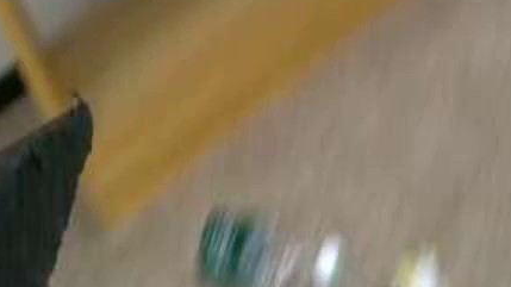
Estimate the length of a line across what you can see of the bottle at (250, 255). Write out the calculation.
Actual size ~ 14.8 cm
Edges: (199, 248), (339, 268)
Apparent size = sqrt((339 - 199)**2 + (268 - 248)**2) = 141 px
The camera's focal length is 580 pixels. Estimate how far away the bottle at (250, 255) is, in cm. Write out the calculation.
Depth = focal length * actual size / apparent size = 580 * 14.8 / 141 = 60.9 cm
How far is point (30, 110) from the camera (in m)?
1.096
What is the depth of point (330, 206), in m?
0.652
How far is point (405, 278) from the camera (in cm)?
53.2
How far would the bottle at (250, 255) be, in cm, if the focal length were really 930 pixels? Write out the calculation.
Depth = focal length * actual size / apparent size = 930 * 14.8 / 141 = 97.6 cm
